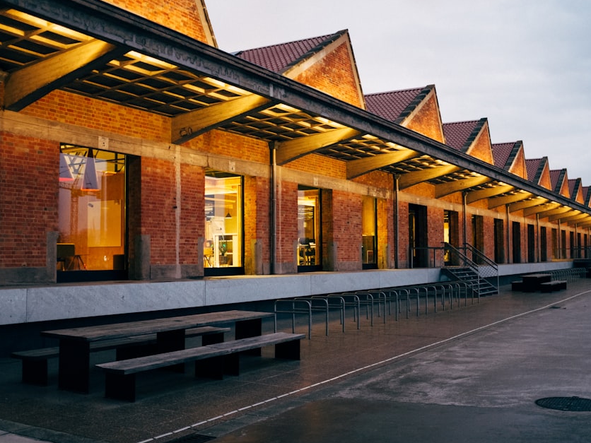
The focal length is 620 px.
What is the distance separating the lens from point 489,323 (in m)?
13.6

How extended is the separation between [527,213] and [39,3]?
118ft

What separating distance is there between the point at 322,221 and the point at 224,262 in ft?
15.6

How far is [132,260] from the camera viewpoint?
13.0m

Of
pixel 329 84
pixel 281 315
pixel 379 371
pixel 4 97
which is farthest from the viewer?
pixel 329 84

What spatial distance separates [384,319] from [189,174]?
564cm

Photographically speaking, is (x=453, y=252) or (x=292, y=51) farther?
(x=453, y=252)

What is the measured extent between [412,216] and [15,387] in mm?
20290

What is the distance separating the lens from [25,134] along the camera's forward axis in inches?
425

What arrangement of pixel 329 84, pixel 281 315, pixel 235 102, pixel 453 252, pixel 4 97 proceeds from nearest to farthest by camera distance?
pixel 4 97 < pixel 235 102 < pixel 281 315 < pixel 329 84 < pixel 453 252

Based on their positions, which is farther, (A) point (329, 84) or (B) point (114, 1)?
(A) point (329, 84)

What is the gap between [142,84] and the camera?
1151cm

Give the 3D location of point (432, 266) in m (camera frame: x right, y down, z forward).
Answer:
(5.72, 1.88, 25.73)

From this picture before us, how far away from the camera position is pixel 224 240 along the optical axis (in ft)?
52.9

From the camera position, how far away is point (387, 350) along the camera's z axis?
33.3 feet

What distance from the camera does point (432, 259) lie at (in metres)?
25.7

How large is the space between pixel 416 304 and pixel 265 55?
9495mm

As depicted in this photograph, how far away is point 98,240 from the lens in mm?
12762

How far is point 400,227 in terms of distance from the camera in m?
23.5

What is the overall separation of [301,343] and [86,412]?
17.6 feet

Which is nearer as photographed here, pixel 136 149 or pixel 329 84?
pixel 136 149

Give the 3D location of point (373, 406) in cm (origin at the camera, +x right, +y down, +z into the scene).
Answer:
(80, 190, 633)

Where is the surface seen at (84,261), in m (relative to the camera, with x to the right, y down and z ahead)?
(-4.27, 0.80, 12.45)
